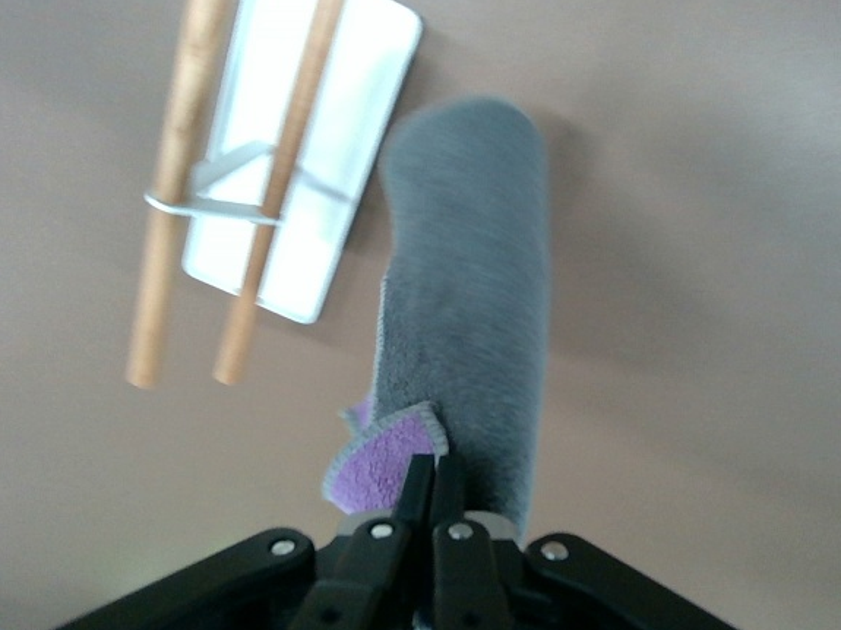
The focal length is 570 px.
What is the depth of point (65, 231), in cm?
43.5
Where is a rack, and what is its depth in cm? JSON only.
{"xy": [342, 101], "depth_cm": 36.8}
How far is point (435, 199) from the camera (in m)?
0.196
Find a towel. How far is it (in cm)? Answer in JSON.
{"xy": [473, 290], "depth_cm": 18.3}
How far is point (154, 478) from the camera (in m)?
0.545
